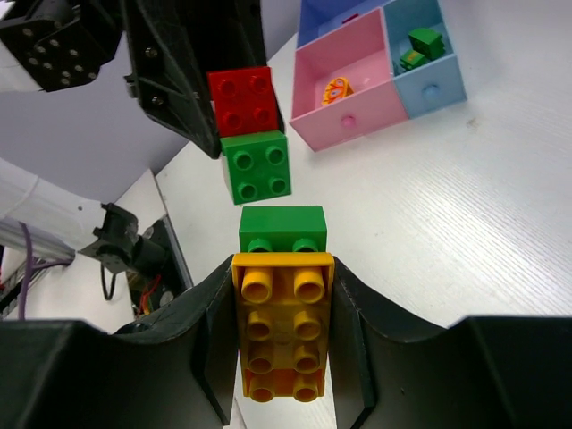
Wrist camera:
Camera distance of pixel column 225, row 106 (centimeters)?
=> 17.7 cm
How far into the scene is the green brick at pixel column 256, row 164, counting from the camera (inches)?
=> 6.8 in
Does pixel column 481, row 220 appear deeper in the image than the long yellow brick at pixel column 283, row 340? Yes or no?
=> yes
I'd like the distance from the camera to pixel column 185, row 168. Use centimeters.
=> 74.6 cm
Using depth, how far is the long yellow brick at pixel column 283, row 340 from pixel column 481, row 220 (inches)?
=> 12.6 in
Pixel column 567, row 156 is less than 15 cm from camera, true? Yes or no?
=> no
